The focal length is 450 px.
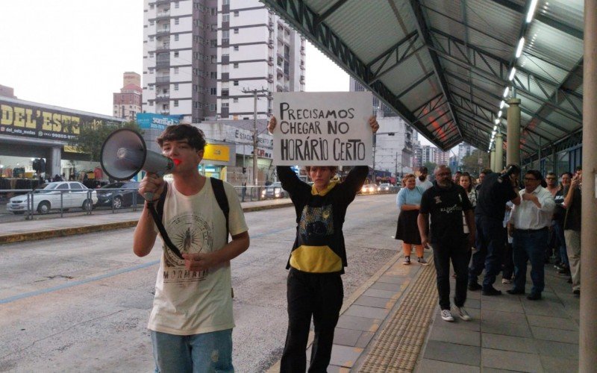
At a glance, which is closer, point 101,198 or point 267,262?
point 267,262

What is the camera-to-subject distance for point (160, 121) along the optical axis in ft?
135

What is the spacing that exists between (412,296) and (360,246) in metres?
5.18

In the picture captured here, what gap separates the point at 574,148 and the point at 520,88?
5.43 m

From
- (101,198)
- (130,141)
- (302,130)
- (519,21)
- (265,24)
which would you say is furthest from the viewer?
(265,24)

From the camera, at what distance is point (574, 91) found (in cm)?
1085

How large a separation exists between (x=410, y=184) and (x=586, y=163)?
5.94 metres

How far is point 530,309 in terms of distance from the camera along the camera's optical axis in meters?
5.72

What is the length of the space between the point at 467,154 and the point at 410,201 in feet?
214

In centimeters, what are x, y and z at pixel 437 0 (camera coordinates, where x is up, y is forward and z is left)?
(383, 930, -287)

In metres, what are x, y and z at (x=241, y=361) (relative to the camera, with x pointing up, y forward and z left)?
(-1.62, 4.17, 0.53)

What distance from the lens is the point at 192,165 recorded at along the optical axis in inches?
93.2

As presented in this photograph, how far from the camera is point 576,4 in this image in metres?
6.80

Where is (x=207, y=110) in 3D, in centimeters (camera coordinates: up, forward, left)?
(1340, 7994, 1604)

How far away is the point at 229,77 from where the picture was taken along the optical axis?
250 ft

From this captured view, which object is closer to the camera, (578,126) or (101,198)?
(578,126)

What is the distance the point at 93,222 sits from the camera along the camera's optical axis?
571 inches

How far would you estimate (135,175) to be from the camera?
7.00 feet

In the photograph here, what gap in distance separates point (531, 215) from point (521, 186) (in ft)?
18.0

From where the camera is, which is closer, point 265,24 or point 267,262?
point 267,262

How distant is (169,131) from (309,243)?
1.44 m

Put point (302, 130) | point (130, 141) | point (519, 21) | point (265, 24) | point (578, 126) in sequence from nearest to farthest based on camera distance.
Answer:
point (130, 141) < point (302, 130) < point (519, 21) < point (578, 126) < point (265, 24)

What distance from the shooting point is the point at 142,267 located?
818 cm
